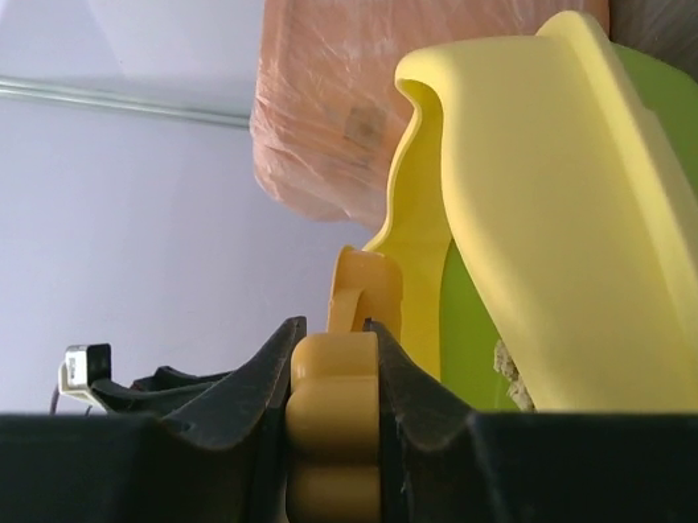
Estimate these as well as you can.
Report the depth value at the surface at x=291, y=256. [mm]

978 mm.

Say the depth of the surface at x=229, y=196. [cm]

99.5 cm.

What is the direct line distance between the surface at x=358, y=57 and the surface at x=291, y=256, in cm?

65.6 cm.

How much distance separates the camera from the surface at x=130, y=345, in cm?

91.5 cm.

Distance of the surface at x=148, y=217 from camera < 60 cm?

Nope.

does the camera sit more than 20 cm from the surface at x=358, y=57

Yep.

